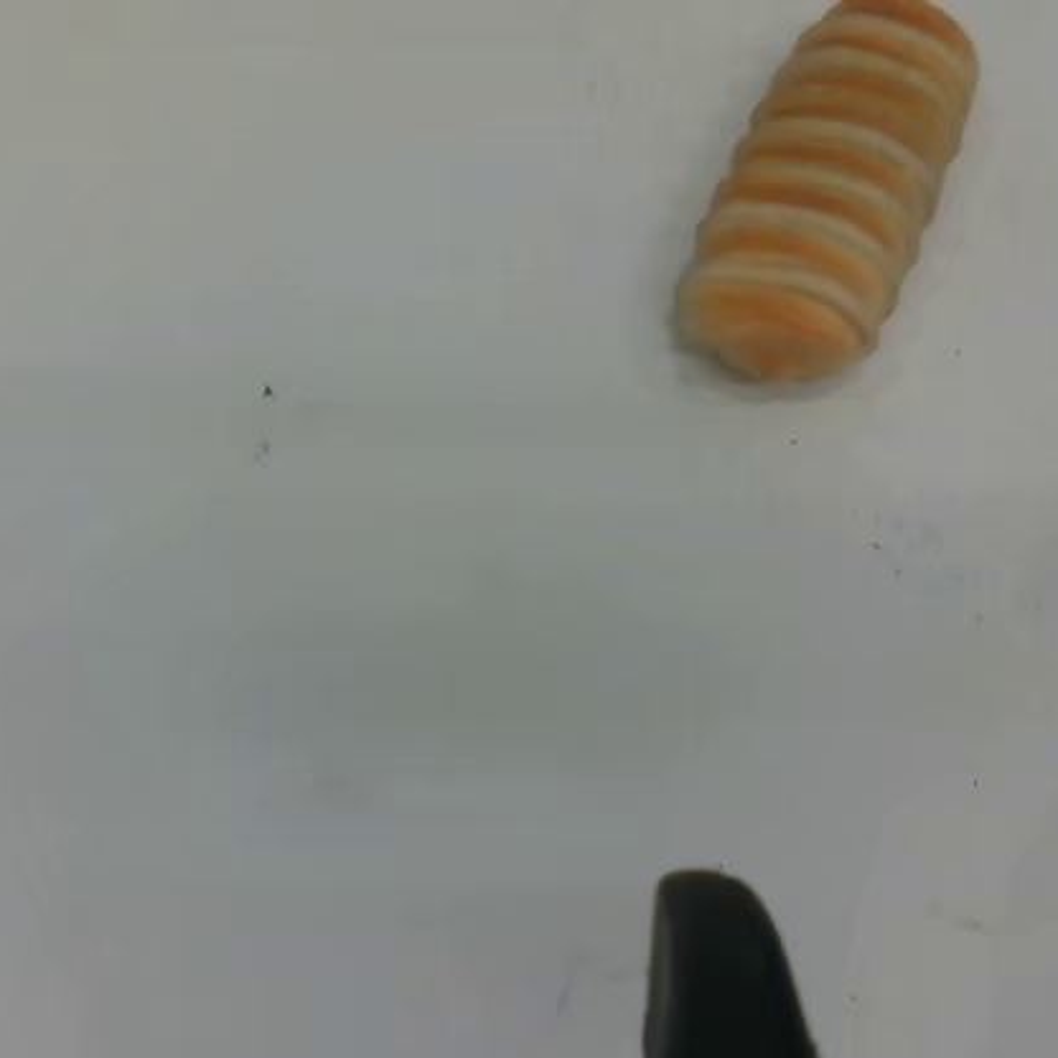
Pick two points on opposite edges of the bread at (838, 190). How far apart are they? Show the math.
Real span ≈ 6.0 cm
Edges: (738, 147), (925, 227)
Span in pixels = √((925 − 738)² + (227 − 147)²) = 203 px
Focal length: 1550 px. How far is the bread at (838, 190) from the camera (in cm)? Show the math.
Distance from the camera = focal length × real span / span in pixels = 1550 × 6.0 / 203 = 45.8 cm
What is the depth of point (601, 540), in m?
0.456
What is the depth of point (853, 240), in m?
0.444
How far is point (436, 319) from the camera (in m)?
0.500
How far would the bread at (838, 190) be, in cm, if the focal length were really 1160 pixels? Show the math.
Distance from the camera = focal length × real span / span in pixels = 1160 × 6.0 / 203 = 34.3 cm
